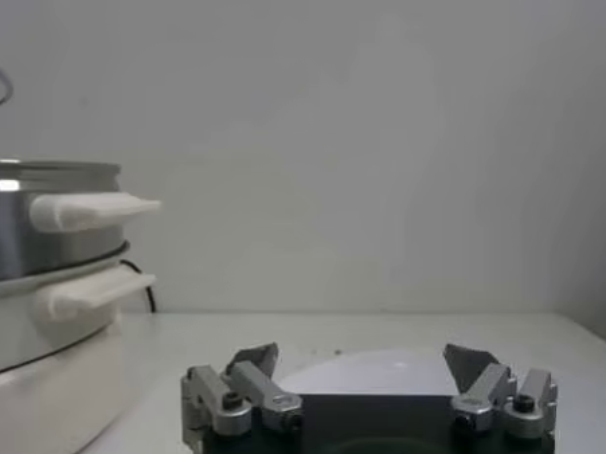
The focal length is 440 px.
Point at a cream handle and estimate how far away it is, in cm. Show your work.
Position in the image: (63, 214)
Endpoints: (30, 214), (153, 210)
Span in the image = √((153 − 30)² + (214 − 210)²) = 123 px
Actual span ≈ 8.5 cm
Distance from the camera = focal length × actual span / span in the image = 440 × 8.5 / 123 = 30.4 cm
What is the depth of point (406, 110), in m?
0.625
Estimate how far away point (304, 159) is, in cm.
64.5
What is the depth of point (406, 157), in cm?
63.7
